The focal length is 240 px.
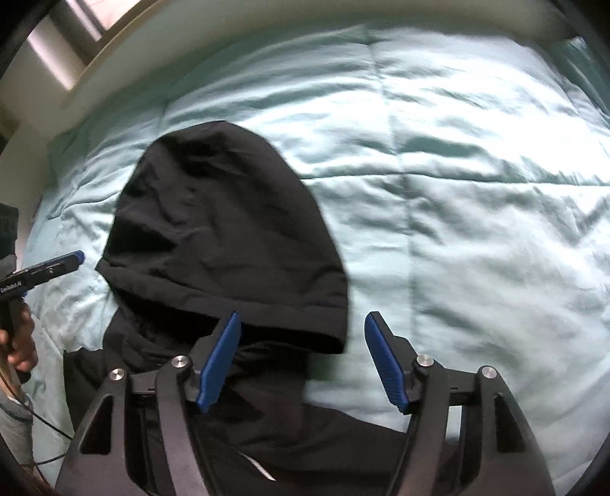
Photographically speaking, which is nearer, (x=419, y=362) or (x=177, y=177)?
(x=419, y=362)

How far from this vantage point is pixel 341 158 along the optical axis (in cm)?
19.5

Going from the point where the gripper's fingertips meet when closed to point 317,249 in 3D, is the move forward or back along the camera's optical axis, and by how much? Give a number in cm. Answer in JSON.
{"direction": "forward", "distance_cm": 3.6}

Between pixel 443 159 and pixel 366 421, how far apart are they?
0.22 metres

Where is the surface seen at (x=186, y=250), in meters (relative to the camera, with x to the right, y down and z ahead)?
(-0.095, -0.004, 0.178)

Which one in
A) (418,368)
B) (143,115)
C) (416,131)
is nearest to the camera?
(418,368)

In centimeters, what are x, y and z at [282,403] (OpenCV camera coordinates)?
(-1.5, 10.4, 14.4)

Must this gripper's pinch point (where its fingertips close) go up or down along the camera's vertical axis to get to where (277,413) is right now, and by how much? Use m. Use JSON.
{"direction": "down", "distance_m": 0.076}

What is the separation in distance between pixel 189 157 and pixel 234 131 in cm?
5.4

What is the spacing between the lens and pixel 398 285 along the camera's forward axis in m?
0.16

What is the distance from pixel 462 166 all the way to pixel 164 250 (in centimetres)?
27.0

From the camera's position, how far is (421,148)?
172 mm

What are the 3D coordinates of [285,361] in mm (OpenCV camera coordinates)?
(-12, 76, 157)

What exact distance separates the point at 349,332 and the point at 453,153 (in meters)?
0.17

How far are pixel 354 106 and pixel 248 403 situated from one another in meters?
0.28

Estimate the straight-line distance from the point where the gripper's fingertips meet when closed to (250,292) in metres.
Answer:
0.05

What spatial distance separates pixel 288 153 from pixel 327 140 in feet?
0.13

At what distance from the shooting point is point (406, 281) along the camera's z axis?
6.15 inches

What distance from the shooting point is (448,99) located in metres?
0.17

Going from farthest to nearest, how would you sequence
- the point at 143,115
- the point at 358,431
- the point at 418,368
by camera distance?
the point at 143,115 → the point at 358,431 → the point at 418,368

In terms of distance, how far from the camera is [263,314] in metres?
0.15

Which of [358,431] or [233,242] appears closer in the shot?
[358,431]

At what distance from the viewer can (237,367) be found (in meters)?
0.15

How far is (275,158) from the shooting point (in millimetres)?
183

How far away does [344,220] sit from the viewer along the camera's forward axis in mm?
182

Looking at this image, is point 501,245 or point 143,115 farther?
point 143,115

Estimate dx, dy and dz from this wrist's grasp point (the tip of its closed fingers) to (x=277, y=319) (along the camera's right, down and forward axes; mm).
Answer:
(-17, 4, 15)
